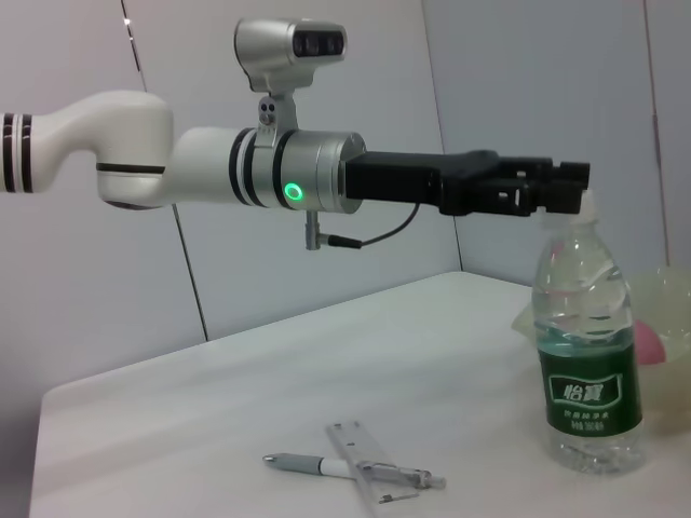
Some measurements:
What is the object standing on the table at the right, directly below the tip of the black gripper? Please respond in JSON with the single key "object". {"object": "bottle"}
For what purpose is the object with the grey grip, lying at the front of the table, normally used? It is normally used for writing.
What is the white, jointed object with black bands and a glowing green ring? It is a robotic arm.
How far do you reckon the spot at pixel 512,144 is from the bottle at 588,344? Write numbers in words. forty-seven centimetres
